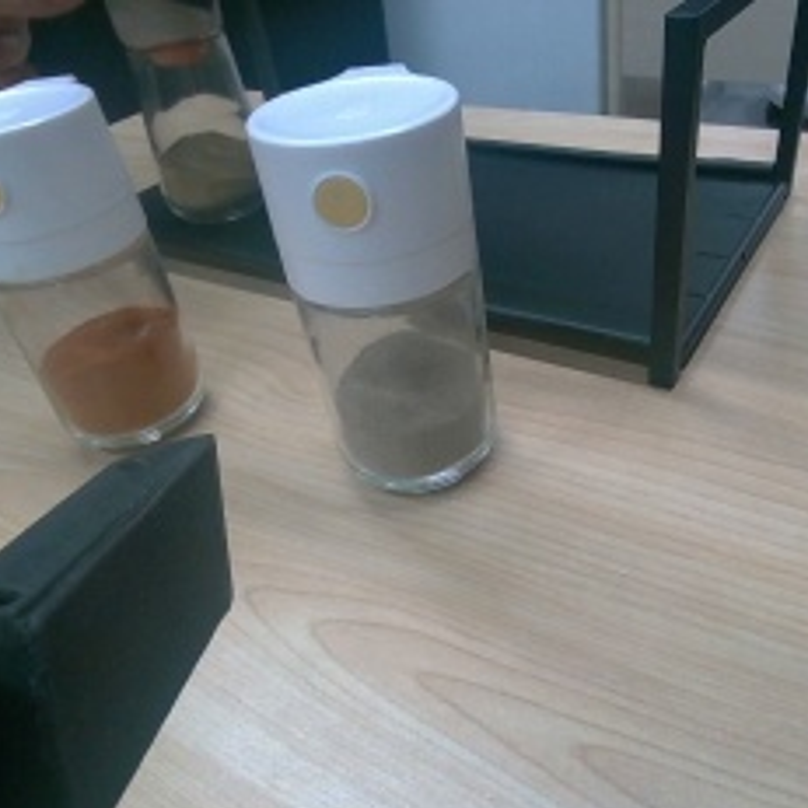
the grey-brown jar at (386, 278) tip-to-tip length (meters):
0.135
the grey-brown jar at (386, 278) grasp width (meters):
0.057
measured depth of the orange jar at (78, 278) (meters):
0.260
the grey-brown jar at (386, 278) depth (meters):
0.216
